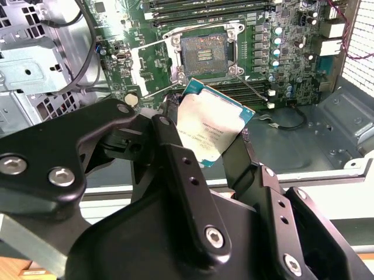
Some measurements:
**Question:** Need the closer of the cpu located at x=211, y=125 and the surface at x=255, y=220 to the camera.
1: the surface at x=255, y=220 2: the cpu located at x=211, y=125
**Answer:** 1

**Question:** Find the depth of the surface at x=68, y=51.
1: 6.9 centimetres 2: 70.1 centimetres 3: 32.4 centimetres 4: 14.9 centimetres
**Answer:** 3

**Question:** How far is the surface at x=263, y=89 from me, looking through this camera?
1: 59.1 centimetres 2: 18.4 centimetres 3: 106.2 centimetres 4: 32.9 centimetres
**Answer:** 4

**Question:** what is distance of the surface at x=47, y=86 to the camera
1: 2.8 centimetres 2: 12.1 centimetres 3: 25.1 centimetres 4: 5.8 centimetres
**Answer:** 3

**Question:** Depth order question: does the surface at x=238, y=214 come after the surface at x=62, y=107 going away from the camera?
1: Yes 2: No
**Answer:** 2

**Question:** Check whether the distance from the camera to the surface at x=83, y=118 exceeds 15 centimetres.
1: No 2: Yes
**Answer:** 1

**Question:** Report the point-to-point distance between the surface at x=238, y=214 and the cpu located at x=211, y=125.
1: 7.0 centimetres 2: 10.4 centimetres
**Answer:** 1

